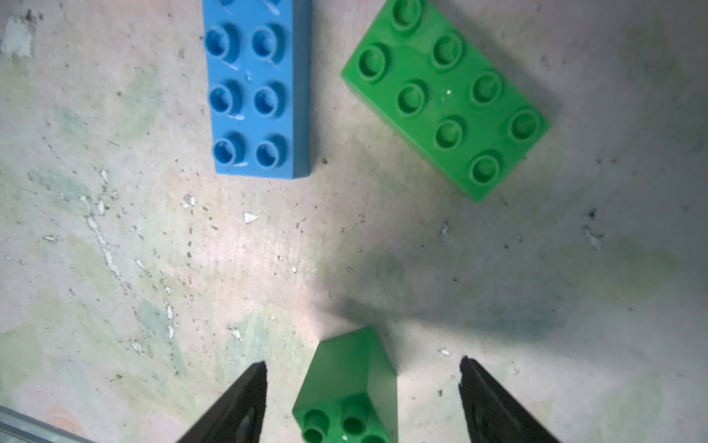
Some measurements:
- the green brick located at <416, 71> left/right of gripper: right
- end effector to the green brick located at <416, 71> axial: 3 cm
